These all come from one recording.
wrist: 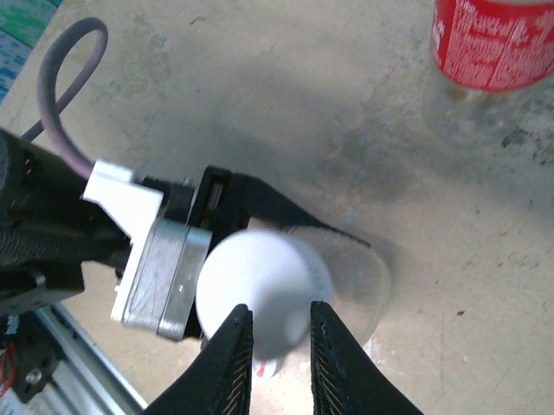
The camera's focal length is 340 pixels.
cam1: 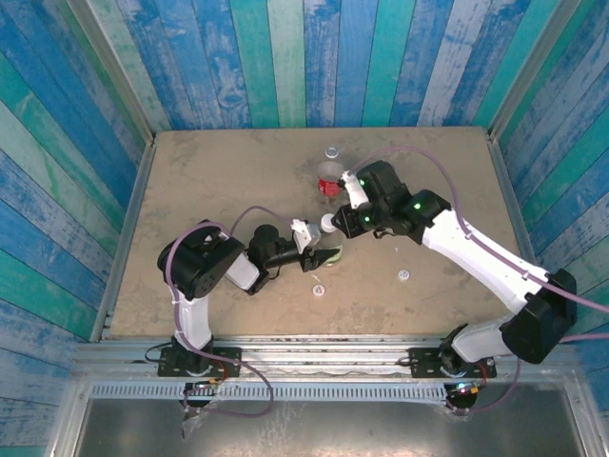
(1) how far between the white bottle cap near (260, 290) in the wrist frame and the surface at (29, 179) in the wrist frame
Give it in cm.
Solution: 12.8
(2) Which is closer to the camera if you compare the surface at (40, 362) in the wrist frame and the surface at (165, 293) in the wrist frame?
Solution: surface at (165, 293) in the wrist frame
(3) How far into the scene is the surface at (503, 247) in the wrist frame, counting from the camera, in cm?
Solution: 25.5
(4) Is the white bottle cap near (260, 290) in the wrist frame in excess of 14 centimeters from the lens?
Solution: nope
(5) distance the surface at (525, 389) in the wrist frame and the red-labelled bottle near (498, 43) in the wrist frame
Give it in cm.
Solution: 23.1
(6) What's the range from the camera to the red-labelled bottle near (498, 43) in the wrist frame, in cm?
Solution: 14.5
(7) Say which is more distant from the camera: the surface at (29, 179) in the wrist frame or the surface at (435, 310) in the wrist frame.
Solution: surface at (435, 310) in the wrist frame
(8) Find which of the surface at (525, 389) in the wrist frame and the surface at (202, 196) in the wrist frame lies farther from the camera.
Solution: surface at (525, 389) in the wrist frame
